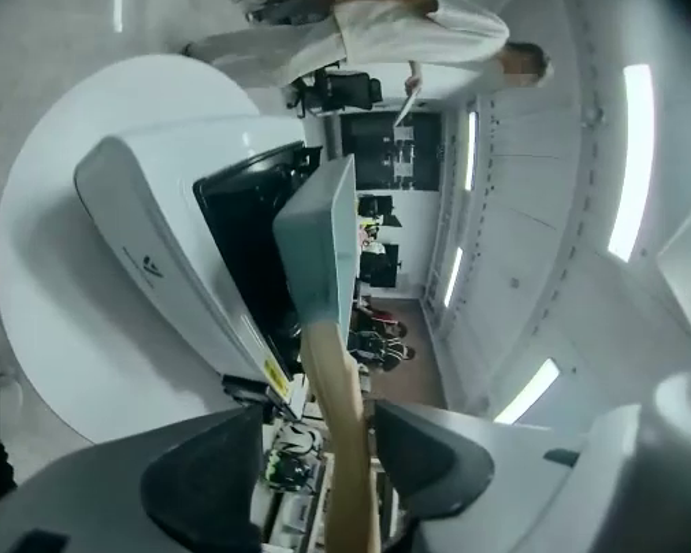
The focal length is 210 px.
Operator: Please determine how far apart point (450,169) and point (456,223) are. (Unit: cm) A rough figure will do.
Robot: 116 cm
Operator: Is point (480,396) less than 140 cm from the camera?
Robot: no
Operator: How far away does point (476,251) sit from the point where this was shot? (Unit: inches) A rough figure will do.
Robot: 138 in
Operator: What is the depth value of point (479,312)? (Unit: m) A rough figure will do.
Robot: 3.27 m
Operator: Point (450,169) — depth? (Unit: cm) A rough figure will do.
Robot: 398 cm
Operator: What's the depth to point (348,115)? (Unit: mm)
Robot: 4094 mm
